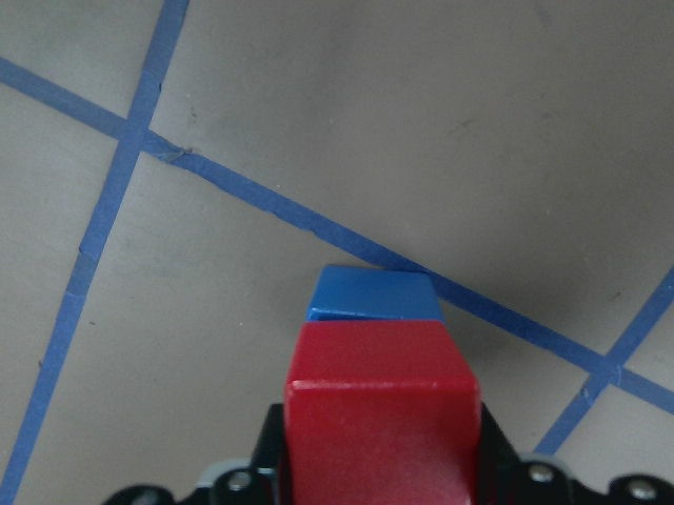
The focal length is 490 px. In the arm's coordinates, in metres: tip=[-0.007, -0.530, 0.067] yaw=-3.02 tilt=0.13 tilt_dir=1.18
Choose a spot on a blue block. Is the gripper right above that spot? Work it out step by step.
Blue block: at (350, 294)
Where the gripper would land: (375, 428)
Gap right in the picture ≈ -0.010 m
Gap up in the picture ≈ 0.033 m
Picture right, in the arm's axes = (cos(yaw), sin(yaw)) = (cos(-3.02), sin(-3.02)) = (-0.993, -0.121)
Picture up, in the arm's axes = (-sin(yaw), cos(yaw)) = (0.121, -0.993)
Move = gap right × picture right + gap up × picture up = -0.010 × (-0.993, -0.121) + 0.033 × (0.121, -0.993) = (0.014, -0.032) m
Goal = tip + move = (-0.007, -0.530) + (0.014, -0.032) = (0.007, -0.562) m
Distance to move = √(0.014² + (-0.032)²) = 0.035 m
Lined up (within 0.02 m)? 0.035 ≥ 0.02, so no
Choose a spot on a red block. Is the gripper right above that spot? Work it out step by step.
Red block: at (382, 394)
Where the gripper would land: (375, 428)
Gap right in the picture ≈ 0.002 m
Gap up in the picture ≈ 0.027 m
Picture right, in the arm's axes = (cos(yaw), sin(yaw)) = (cos(-3.02), sin(-3.02)) = (-0.993, -0.121)
Picture up, in the arm's axes = (-sin(yaw), cos(yaw)) = (0.121, -0.993)
Move = gap right × picture right + gap up × picture up = 0.002 × (-0.993, -0.121) + 0.027 × (0.121, -0.993) = (0.001, -0.027) m
Goal = tip + move = (-0.007, -0.530) + (0.001, -0.027) = (-0.006, -0.557) m
Distance to move = √(0.001² + (-0.027)²) = 0.027 m
Lined up (within 0.02 m)? 0.027 ≥ 0.02, so no
